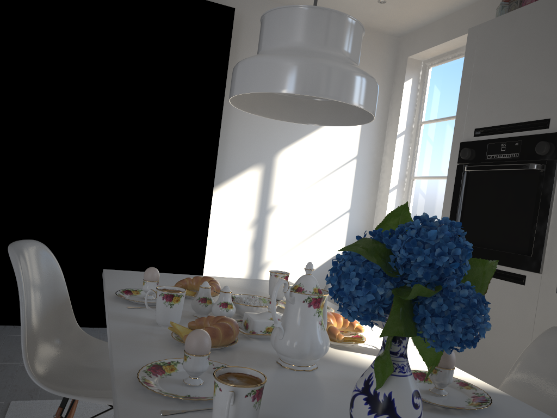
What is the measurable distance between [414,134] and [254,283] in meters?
2.64

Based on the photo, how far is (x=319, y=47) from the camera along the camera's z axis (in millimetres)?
1100

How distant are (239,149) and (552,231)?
2.37 meters

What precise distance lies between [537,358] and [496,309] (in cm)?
111

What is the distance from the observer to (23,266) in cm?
137

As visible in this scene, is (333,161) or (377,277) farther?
(333,161)

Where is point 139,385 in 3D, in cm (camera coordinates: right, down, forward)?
(-24, 28, 85)

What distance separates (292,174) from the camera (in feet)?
13.0

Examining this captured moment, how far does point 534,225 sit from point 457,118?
0.80m

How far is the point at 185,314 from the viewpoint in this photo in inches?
54.0

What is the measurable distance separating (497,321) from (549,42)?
4.23 ft

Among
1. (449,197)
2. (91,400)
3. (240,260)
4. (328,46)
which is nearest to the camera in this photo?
(328,46)

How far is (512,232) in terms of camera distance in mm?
2241

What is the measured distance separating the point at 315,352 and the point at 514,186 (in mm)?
1675

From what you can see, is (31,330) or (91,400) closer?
(91,400)

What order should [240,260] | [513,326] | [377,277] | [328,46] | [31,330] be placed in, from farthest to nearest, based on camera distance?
[240,260]
[513,326]
[31,330]
[328,46]
[377,277]

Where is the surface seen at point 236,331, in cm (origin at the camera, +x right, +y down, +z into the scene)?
(-10, 24, 111)

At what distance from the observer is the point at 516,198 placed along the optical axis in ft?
7.34

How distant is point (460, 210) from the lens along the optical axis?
256cm

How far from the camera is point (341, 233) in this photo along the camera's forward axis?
4.18m

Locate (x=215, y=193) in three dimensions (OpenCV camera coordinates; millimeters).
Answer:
(-489, -267, 3752)

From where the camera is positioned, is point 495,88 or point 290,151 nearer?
point 495,88

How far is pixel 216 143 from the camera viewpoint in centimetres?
352
